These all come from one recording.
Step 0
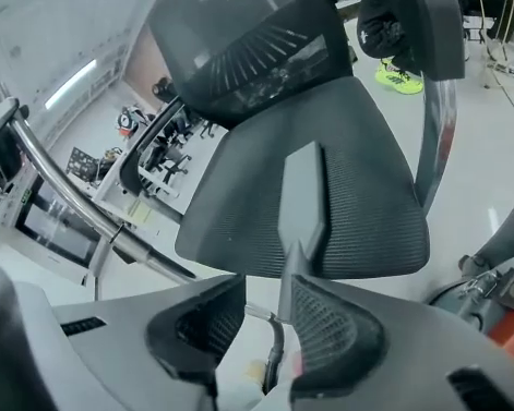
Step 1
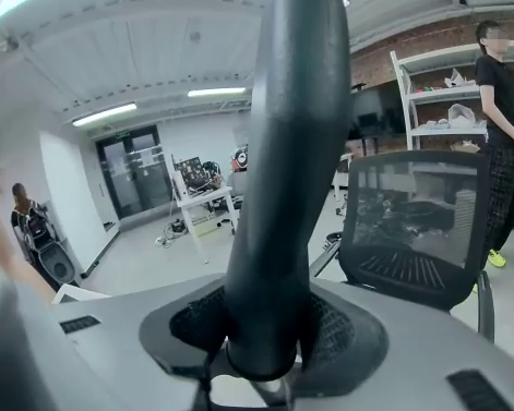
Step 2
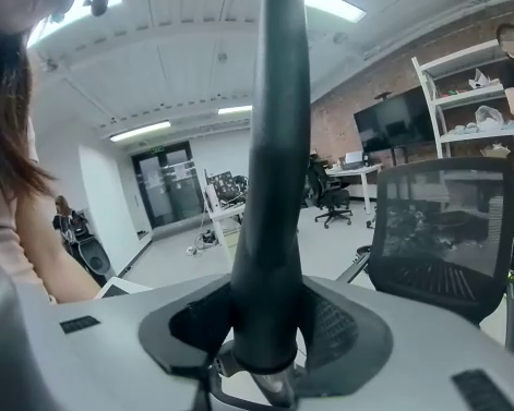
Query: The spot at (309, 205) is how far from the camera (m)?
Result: 4.124 metres.
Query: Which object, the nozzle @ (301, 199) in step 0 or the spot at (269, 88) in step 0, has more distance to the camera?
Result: The spot at (269, 88) in step 0 is the more distant one.
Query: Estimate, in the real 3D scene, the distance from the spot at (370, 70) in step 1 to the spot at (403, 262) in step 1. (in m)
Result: Around 3.282 metres.
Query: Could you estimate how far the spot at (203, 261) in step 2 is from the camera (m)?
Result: The spot at (203, 261) in step 2 sits about 2.671 metres away.
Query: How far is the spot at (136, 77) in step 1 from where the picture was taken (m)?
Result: I'd estimate 2.266 metres.
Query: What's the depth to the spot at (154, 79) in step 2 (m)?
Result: Its depth is about 2.112 metres.
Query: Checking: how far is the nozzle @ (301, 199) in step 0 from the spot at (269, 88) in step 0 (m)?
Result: I'd say 0.371 metres.
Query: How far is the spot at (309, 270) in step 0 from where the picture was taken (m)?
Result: Roughly 0.167 metres.
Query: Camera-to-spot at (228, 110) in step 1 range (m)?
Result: About 5.120 metres from the camera.
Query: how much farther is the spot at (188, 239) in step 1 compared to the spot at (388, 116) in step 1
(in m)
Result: I'd say 1.037 metres.
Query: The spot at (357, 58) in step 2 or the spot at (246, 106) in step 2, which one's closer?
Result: The spot at (357, 58) in step 2 is in front.
